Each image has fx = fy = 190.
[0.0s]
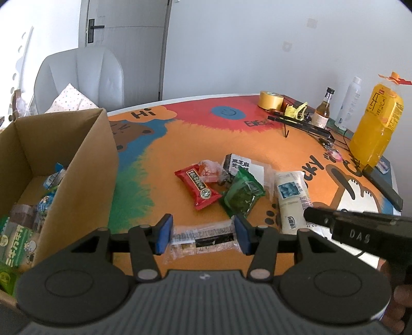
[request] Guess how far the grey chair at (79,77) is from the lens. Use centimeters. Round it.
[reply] about 72 cm
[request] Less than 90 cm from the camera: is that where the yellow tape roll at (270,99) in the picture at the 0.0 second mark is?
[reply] yes
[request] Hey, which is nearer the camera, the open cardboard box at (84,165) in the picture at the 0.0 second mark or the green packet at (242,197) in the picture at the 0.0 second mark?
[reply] the open cardboard box
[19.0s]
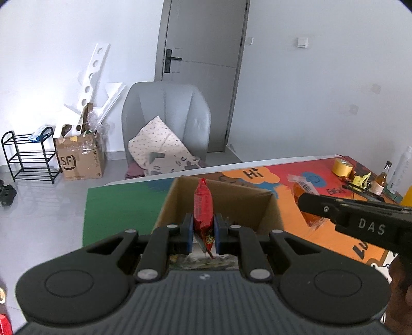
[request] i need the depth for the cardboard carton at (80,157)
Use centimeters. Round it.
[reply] about 137 cm
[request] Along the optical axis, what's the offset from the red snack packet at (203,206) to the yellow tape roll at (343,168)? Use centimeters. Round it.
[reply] about 43 cm
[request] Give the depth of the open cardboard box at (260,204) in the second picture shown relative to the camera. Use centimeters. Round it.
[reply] about 29 cm
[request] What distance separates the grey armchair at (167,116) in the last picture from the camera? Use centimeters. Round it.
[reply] about 99 cm
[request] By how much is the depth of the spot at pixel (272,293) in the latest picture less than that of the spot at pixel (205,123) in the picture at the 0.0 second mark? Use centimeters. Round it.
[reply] 37 cm
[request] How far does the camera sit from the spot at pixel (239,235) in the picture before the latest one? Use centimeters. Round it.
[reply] about 12 cm
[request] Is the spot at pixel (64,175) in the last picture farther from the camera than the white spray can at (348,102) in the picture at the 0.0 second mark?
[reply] yes
